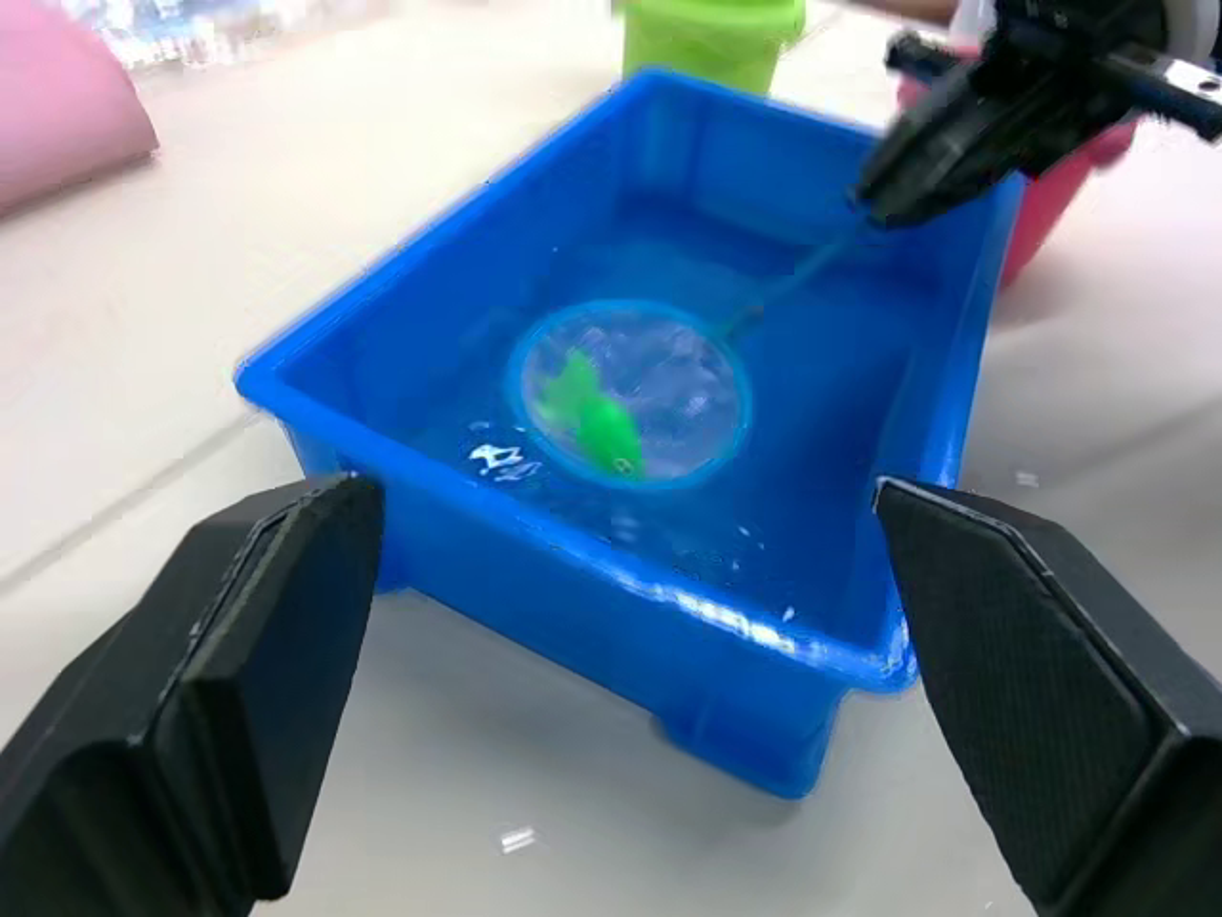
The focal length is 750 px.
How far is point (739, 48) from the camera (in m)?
0.42
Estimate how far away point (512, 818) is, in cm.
20.2
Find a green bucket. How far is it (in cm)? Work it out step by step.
Pixel: (728, 42)
Endpoints: (625, 46), (785, 46)
Apparent span = 785 - 625 = 160 px
Physical span ≈ 9.5 cm
Depth = focal length × physical span / apparent span = 750 × 9.5 / 160 = 44.5 cm
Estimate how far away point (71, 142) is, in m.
0.39
